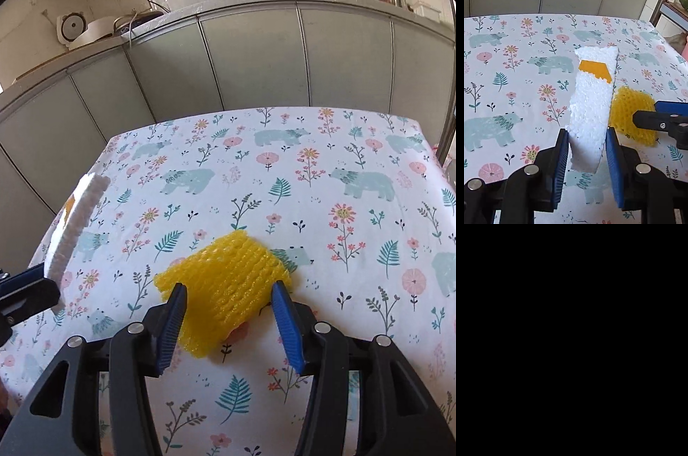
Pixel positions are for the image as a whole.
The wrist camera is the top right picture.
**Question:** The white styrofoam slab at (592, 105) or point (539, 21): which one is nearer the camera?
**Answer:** The white styrofoam slab at (592, 105) is closer to the camera.

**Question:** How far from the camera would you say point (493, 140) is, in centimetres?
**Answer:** 16.8 centimetres, roughly.

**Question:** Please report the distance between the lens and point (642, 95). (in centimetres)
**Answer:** Looks like 23.3 centimetres.

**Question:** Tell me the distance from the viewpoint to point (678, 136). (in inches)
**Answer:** It's 5.1 inches away.

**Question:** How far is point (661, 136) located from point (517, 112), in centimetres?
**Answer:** approx 17.0 centimetres

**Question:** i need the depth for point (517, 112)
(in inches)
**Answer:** The depth is 7.6 inches.

